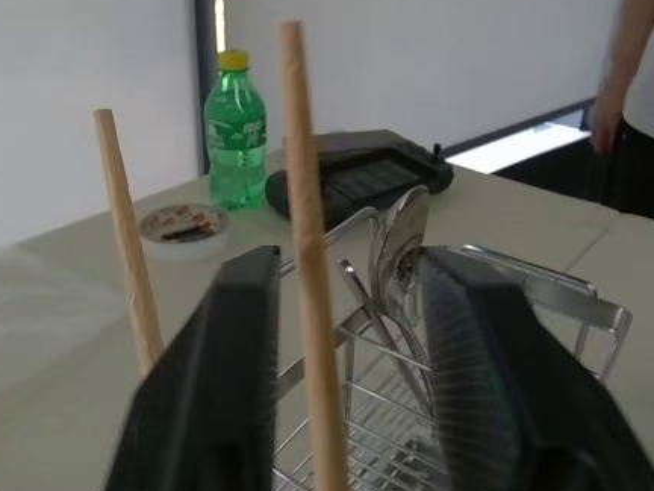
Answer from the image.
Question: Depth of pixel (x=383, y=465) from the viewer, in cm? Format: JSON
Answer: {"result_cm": 30}

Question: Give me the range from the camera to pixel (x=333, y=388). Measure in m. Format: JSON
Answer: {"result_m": 0.10}

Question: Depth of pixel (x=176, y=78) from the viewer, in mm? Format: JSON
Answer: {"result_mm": 884}

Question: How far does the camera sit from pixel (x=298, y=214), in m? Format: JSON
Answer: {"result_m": 0.09}

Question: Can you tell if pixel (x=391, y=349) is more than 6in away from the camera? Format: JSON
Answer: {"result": true}

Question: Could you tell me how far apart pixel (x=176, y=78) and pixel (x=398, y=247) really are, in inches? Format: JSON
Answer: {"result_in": 30}

